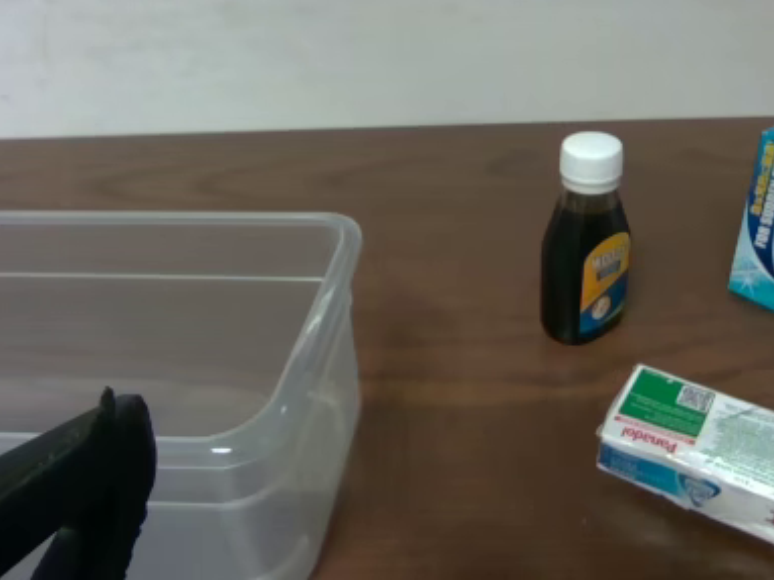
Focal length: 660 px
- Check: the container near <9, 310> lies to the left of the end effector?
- yes
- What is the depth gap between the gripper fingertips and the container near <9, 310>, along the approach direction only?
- 21.2 cm
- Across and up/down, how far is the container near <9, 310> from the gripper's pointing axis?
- left: 24.4 cm / down: 11.5 cm
